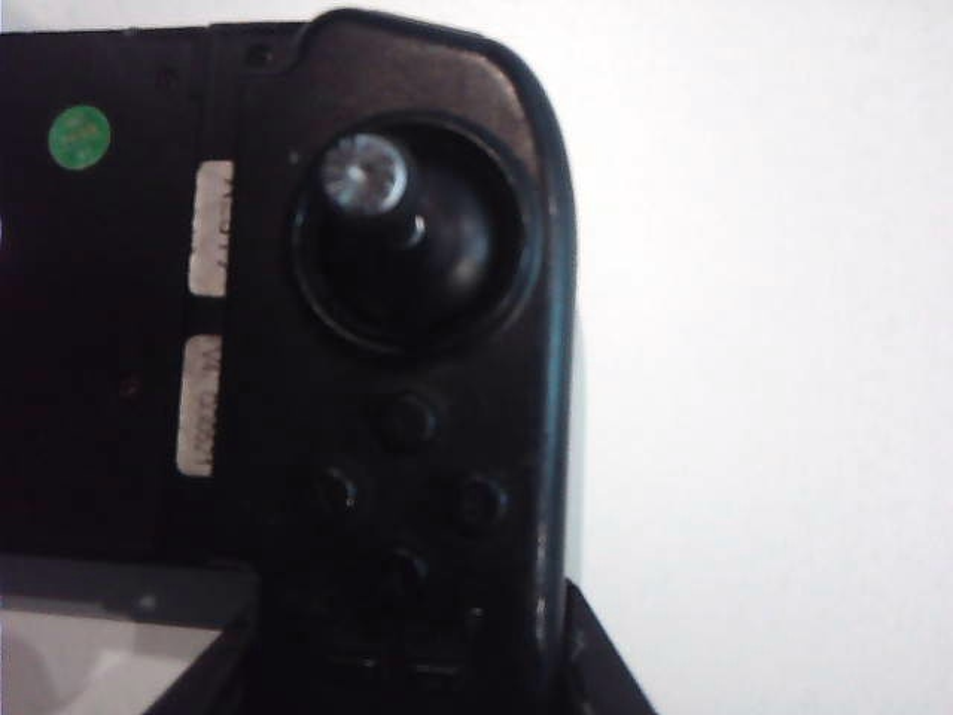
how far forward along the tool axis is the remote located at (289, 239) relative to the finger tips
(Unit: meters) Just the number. 0.018
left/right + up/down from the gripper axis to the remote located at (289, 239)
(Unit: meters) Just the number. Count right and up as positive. (-0.016, 0.049)
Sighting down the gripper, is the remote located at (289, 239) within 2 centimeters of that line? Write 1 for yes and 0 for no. 0
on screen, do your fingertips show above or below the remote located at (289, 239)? below
